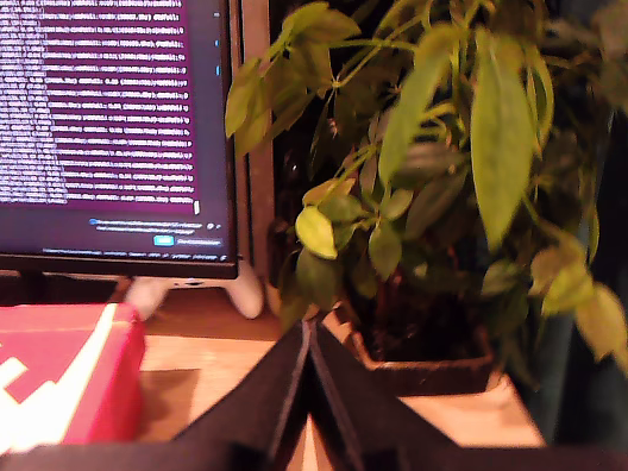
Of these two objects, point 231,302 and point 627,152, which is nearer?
point 627,152

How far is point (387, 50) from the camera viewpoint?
0.531m

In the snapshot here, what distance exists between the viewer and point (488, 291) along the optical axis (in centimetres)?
45.4

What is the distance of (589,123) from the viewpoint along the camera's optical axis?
0.458 meters

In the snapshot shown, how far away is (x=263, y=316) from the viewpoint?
2.103 feet

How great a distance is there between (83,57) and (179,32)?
0.083 metres

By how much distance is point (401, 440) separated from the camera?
0.080 metres

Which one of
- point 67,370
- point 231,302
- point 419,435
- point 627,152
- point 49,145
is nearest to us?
point 419,435

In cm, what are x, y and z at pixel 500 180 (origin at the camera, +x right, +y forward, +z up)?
(8.4, 24.7, 2.5)

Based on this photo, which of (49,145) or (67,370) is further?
(49,145)

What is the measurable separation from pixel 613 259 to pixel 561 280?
0.961ft

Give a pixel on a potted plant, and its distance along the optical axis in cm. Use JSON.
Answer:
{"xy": [435, 170], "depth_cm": 41.8}

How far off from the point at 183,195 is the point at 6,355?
185 mm

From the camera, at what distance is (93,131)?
0.459 m

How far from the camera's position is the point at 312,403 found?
116 millimetres

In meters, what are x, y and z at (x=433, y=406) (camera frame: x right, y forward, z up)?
(0.112, 0.521, -0.161)

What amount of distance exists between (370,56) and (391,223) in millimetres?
174

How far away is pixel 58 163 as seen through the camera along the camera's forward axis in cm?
47.2
